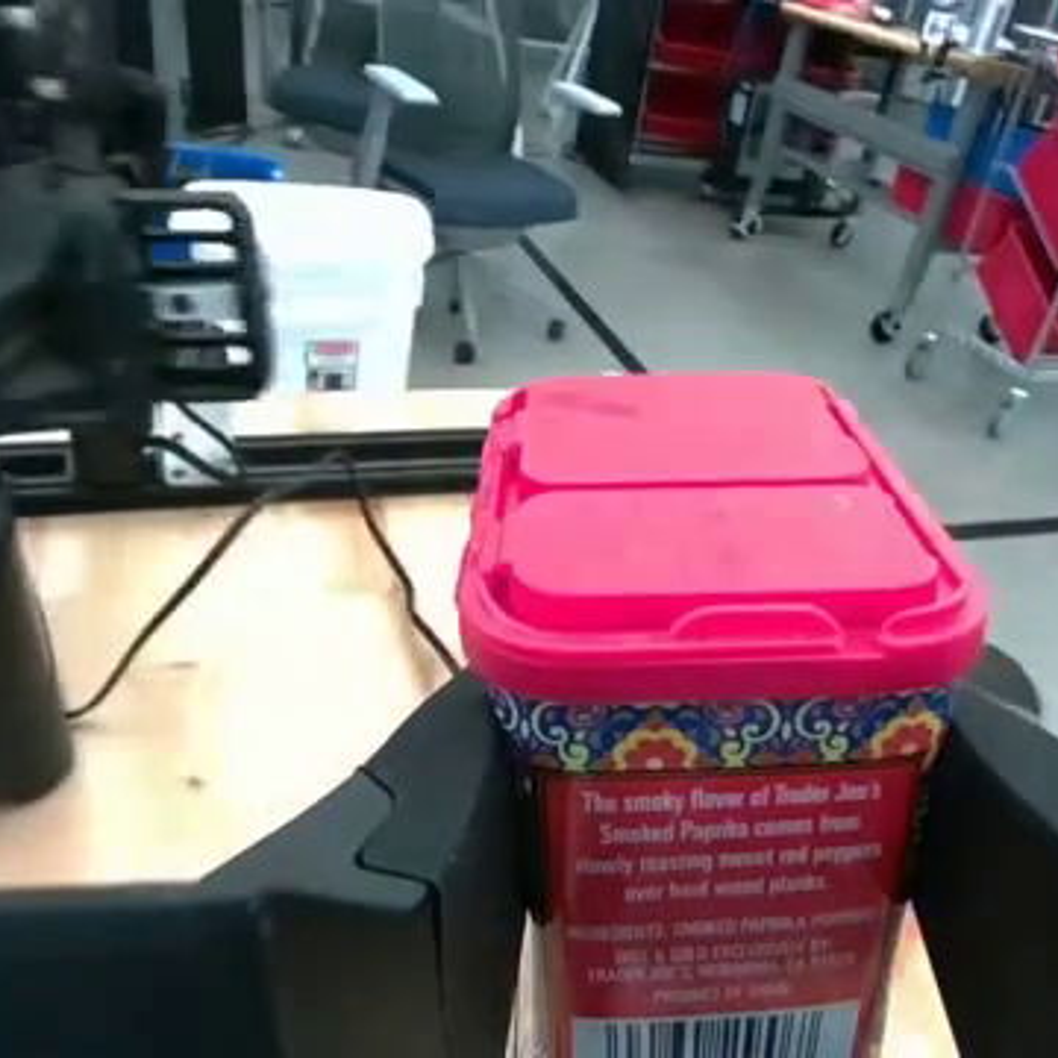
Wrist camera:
**Question:** The lid near <712, 553> is how far from the camera (millimeters)? No need to be exact. Tell me briefly.
**Answer:** About 81 mm from the camera.

**Question:** Planning a pinch grasp: is the lid near <712, 553> narrower than the 70 mm finger gap?
**Answer:** Yes

